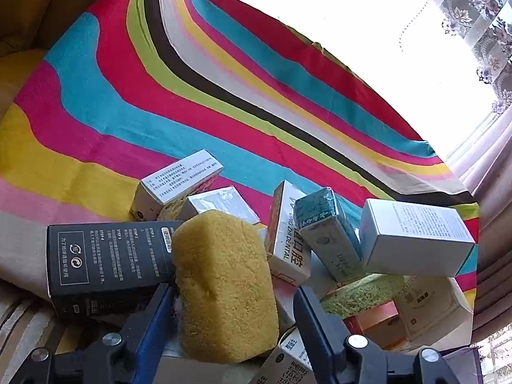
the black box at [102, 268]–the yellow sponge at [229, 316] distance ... 63 mm.
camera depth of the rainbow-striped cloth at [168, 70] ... 318 mm.
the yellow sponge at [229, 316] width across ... 39 mm.
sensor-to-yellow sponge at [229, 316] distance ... 92 mm.
